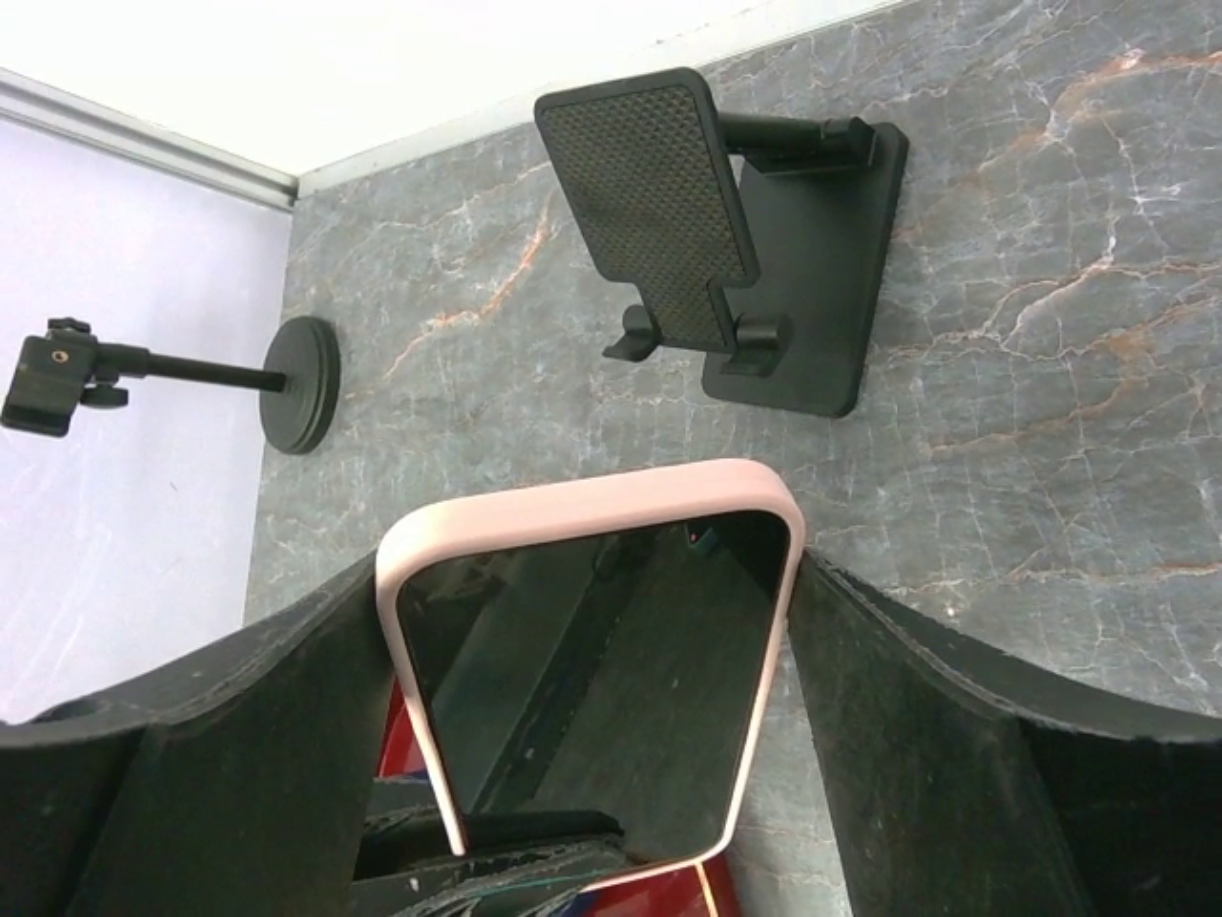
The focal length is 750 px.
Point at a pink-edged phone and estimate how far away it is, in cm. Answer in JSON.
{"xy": [583, 629], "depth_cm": 13.8}
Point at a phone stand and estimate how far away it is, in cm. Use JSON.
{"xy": [757, 272], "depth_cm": 23.1}
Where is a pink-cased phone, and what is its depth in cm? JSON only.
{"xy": [566, 511], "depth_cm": 12.1}
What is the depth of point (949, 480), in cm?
26.5
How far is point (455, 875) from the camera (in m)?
0.179
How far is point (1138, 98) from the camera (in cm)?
23.6
